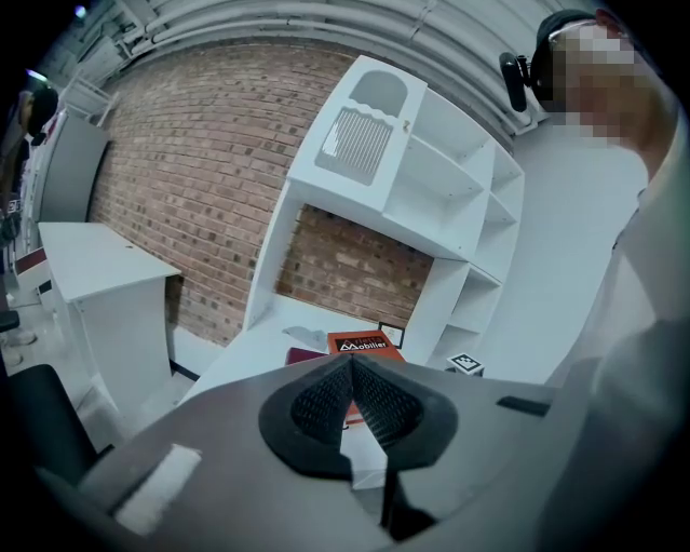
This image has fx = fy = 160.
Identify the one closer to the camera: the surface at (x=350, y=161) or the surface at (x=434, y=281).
surface at (x=350, y=161)
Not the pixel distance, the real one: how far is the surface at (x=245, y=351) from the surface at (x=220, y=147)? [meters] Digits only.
1.004
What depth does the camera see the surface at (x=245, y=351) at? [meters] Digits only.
0.411
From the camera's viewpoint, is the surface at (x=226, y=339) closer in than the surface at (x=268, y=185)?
no
